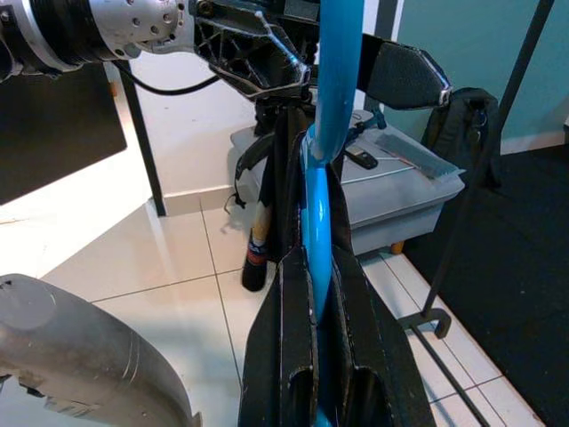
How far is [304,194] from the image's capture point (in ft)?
0.32

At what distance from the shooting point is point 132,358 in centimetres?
38.3

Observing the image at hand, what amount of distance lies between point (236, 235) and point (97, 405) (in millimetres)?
915

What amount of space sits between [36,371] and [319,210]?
0.37 m

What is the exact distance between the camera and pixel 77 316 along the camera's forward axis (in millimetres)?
355

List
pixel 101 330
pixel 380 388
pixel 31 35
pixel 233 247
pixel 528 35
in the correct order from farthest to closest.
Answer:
pixel 233 247, pixel 528 35, pixel 101 330, pixel 31 35, pixel 380 388

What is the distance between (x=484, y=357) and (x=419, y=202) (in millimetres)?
447

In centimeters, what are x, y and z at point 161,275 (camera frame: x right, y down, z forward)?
(-39.6, 21.7, 114.7)

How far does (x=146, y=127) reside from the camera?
116.7 cm

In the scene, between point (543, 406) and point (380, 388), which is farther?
point (543, 406)

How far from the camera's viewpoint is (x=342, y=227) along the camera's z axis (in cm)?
10.7

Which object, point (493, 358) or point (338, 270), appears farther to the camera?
point (493, 358)

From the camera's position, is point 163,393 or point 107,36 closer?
point 107,36

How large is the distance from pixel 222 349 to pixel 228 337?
3.6 cm

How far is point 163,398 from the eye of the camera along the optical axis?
17.07 inches

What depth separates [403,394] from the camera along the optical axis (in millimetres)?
62

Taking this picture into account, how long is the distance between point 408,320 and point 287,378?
92.6 centimetres

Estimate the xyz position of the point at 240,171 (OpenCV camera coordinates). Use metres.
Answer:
(-0.128, -0.108, 1.046)

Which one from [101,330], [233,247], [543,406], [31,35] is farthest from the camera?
[233,247]

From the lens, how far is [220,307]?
106.4 cm

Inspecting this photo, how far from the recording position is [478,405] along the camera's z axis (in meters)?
0.86

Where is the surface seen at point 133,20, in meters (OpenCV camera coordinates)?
(-0.096, -0.120, 0.227)

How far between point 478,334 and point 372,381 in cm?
110.1
